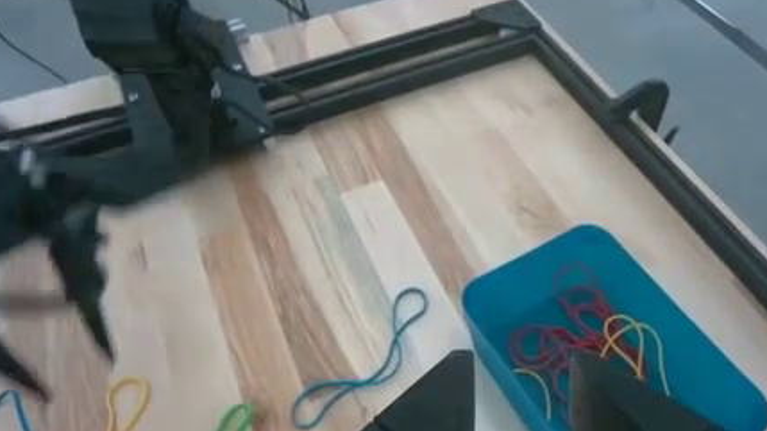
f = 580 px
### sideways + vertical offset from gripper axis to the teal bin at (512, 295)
2.3 cm right, 11.6 cm down.

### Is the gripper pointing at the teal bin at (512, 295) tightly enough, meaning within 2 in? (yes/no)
no

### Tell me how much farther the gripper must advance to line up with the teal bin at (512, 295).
31.2 cm.

